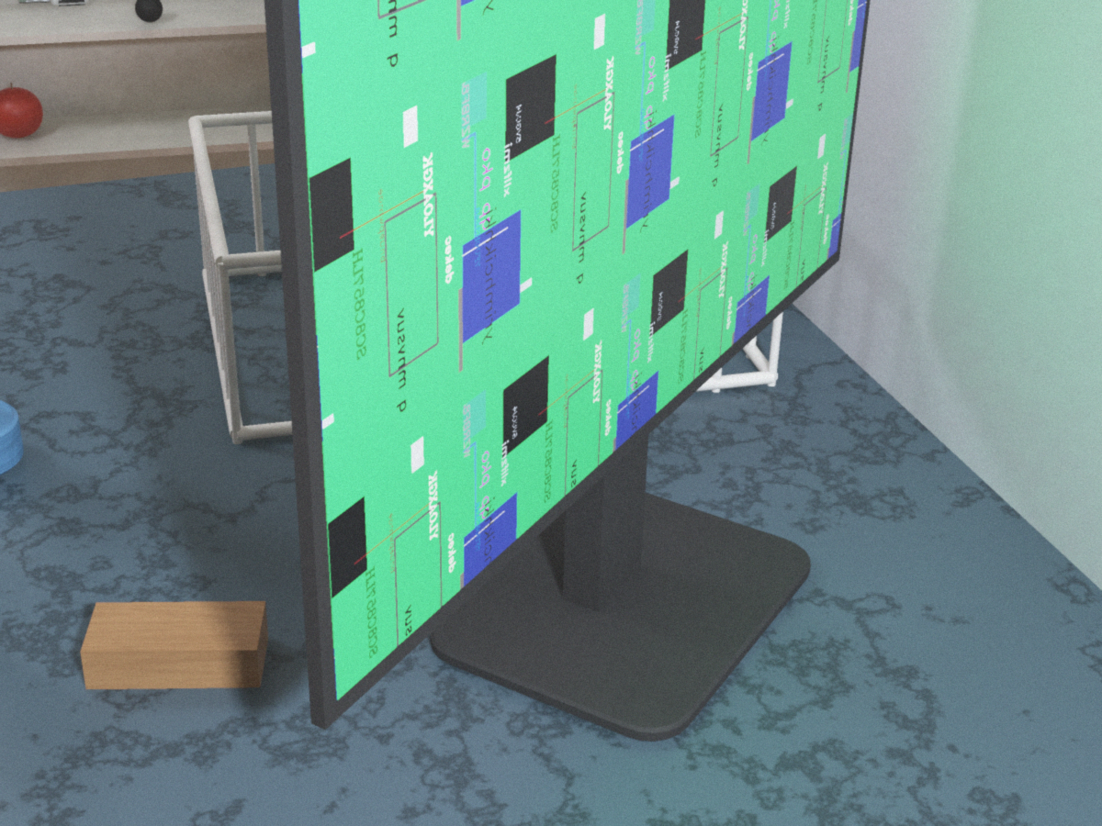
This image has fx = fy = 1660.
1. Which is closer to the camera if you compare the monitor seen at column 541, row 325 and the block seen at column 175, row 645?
The monitor.
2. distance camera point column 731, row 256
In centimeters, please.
101.3 centimetres.
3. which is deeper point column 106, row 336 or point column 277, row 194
Point column 106, row 336.
